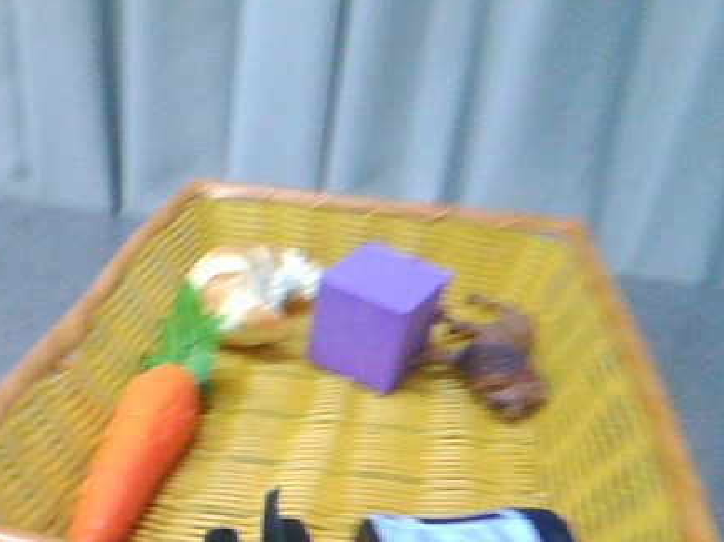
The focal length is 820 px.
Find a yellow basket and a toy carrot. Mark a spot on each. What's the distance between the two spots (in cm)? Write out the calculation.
Yellow basket: at (601, 457), depth ≈ 38.5 cm
Toy carrot: at (152, 424), depth ≈ 39.2 cm
Offset in the image plane ≈ 21.1 cm
Depth offset = 39.2 - 38.5 = 0.7 cm
Straight-line distance = sqrt(offset in the image plane^2 + depth offset^2) = sqrt(21.1^2 + 0.7^2) = 21.1 cm
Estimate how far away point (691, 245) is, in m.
0.687
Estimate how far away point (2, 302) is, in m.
0.598
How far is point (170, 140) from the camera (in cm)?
75.1
